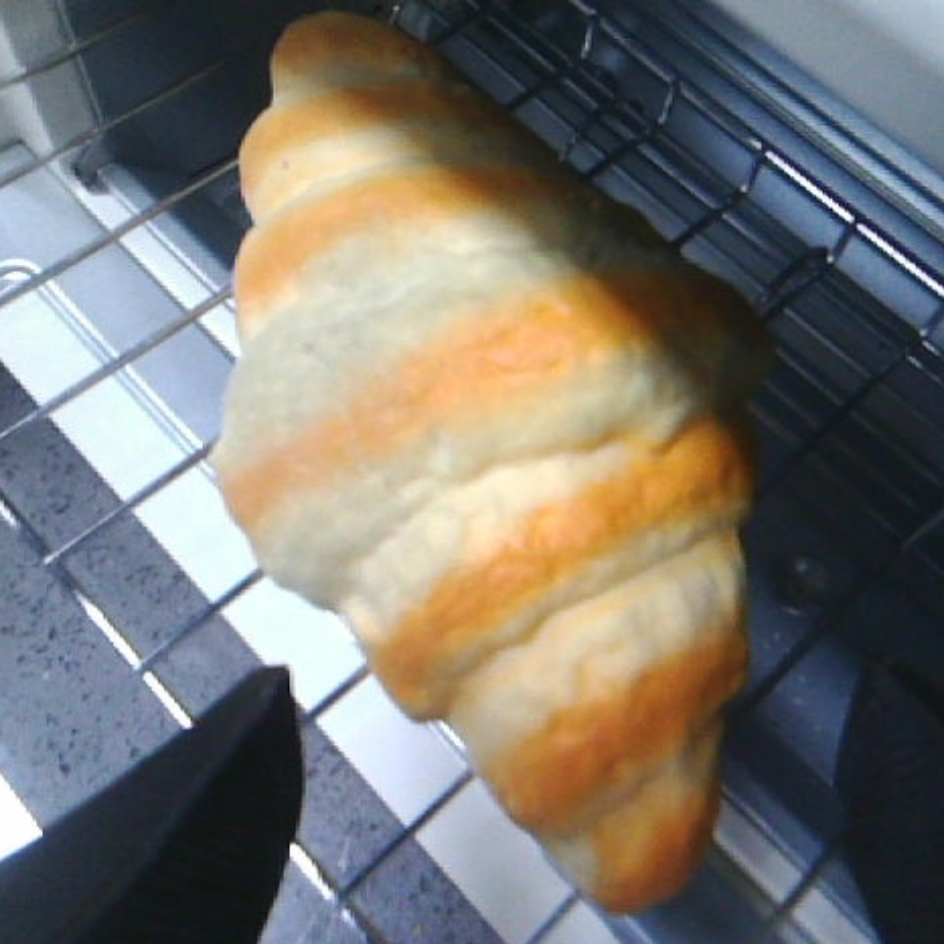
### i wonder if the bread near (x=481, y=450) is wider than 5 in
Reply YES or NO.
NO

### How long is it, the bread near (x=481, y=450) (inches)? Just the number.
4.2

